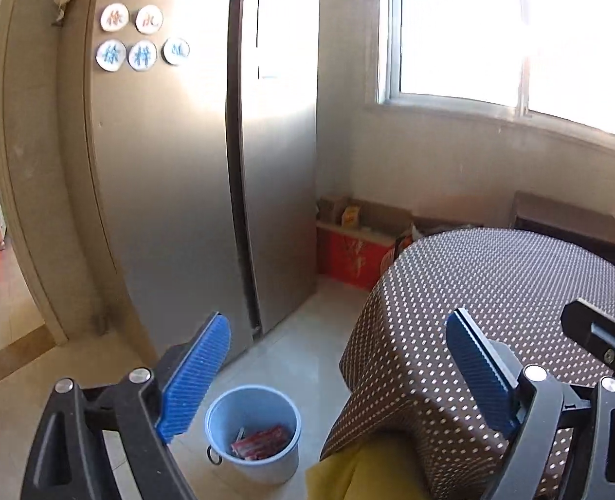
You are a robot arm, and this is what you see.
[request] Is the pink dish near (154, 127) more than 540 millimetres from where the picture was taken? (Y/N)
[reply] I can't see the pink dish here.
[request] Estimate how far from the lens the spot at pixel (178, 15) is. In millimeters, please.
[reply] About 518 millimetres from the camera.
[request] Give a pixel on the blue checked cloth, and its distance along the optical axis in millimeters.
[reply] I'd need a view that shows the blue checked cloth, and this one doesn't.
